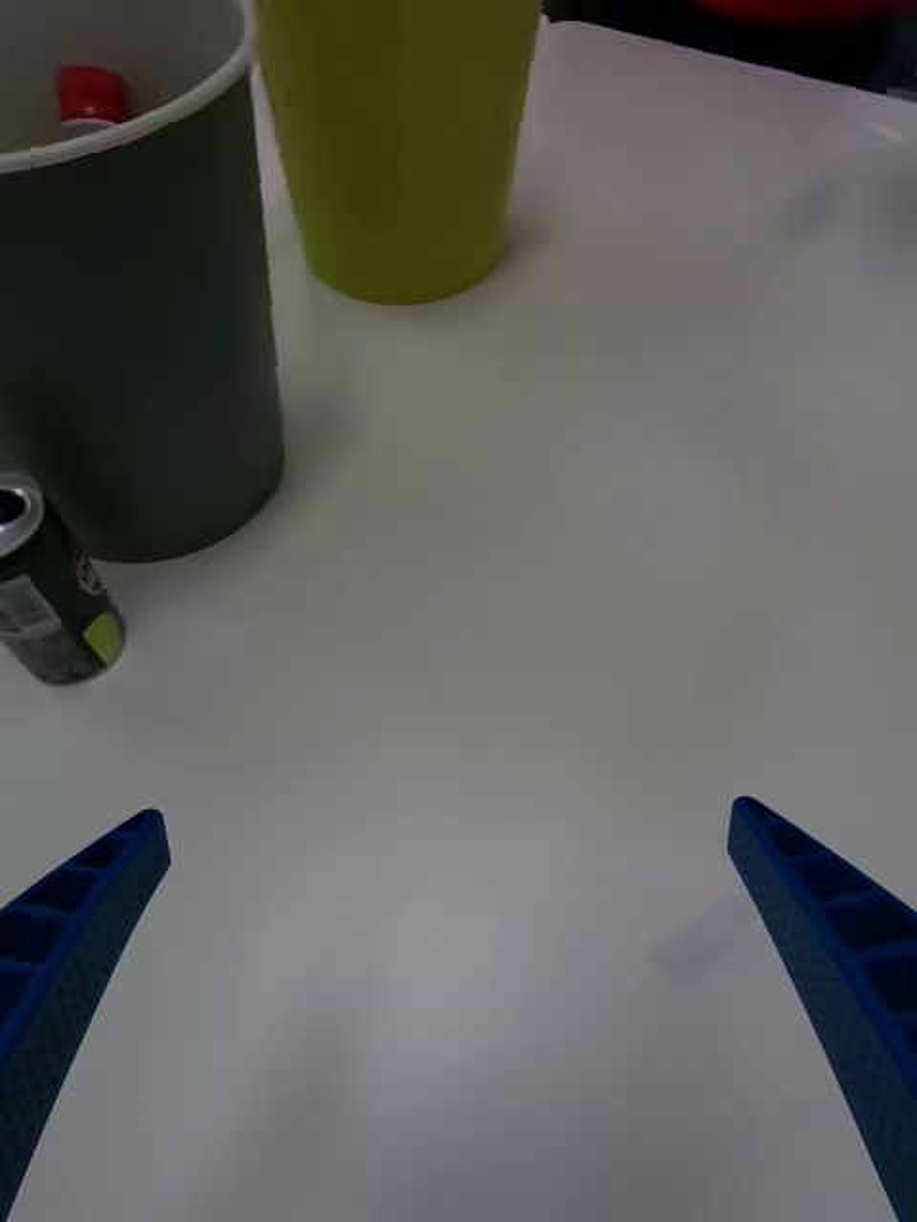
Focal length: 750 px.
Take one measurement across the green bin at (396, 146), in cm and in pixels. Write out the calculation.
Actual size: about 15.9 cm
Opposite edges: (279, 152), (514, 152)
Size in the image = 514 - 279 = 235 px
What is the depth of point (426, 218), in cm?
50.3
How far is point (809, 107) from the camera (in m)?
0.752
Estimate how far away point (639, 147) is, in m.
0.698
